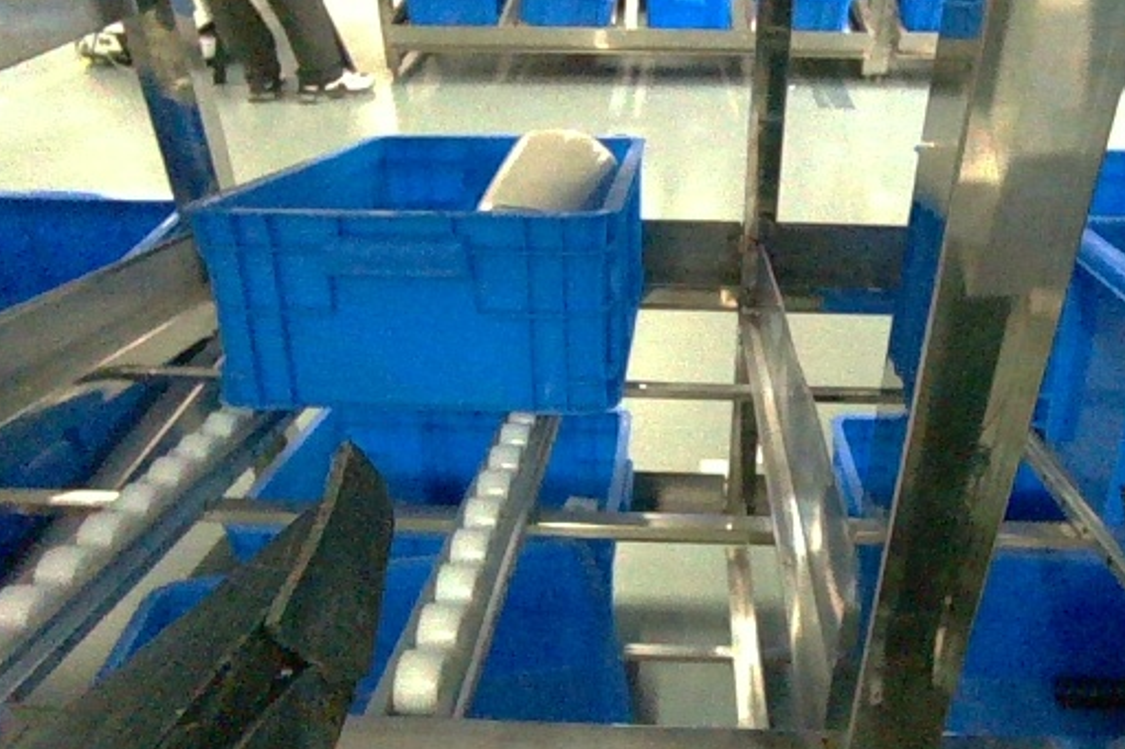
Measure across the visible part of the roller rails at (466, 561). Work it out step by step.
Actual span ≈ 4.3 cm
Edges: (442, 551), (507, 578)
Span in pixels = sqrt((507 - 442)^2 + (578 - 551)^2) = 70 px
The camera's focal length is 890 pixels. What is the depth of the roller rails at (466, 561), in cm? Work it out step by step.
Depth = focal length * actual span / span in pixels = 890 * 4.3 / 70 = 54.7 cm
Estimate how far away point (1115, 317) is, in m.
0.541
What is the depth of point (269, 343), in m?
0.675
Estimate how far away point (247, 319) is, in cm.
66.9
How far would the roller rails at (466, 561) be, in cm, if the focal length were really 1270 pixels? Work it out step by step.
Depth = focal length * actual span / span in pixels = 1270 * 4.3 / 70 = 78.0 cm
